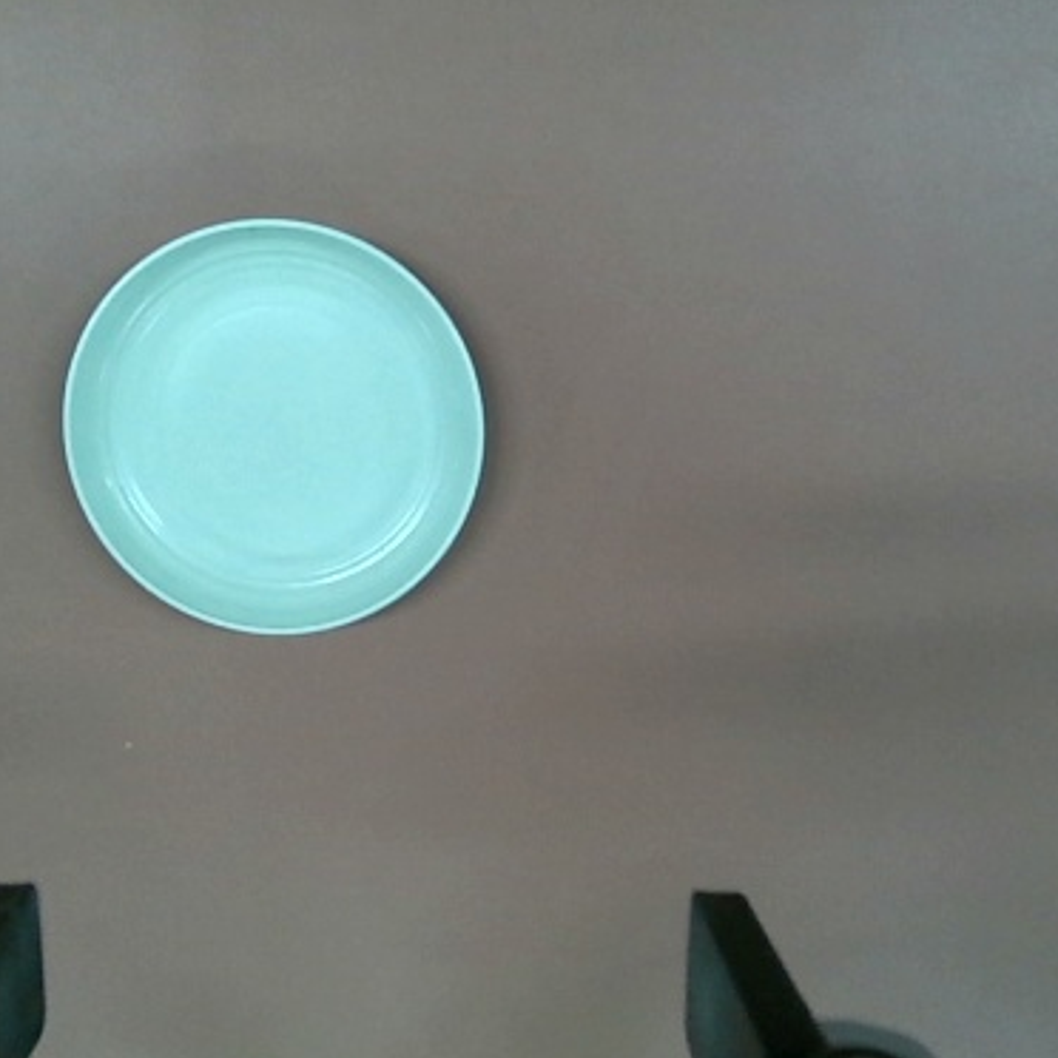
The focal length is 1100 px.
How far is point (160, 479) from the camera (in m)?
0.544
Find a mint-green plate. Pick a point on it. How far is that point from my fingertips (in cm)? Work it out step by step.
Where the fingertips would meet: pixel (375, 917), depth ≈ 16.4 cm
Mint-green plate: pixel (274, 413), depth ≈ 54.0 cm
Ahead = object depth − fingertip depth = 54.0 − 16.4 = 37.6 cm
Right of the fingertips ≈ -7.4 cm
Down from the fingertips ≈ -11.0 cm
Distance = √(ahead² + right² + down²) = √(37.6² + (-7.4)² + (-11.0)²) = 39.9 cm
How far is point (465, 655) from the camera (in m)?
0.576
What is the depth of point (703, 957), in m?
0.140
